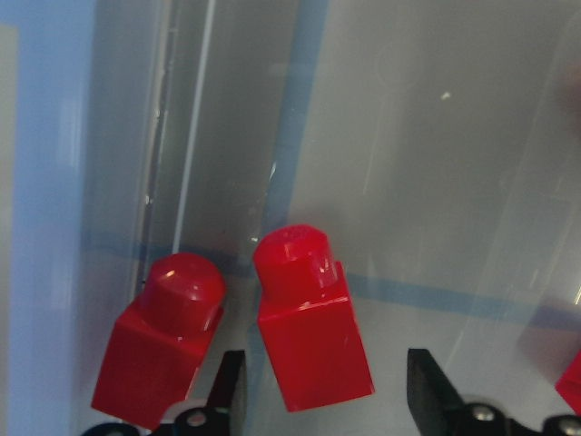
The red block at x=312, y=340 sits 29 millimetres from the gripper's fingertips.
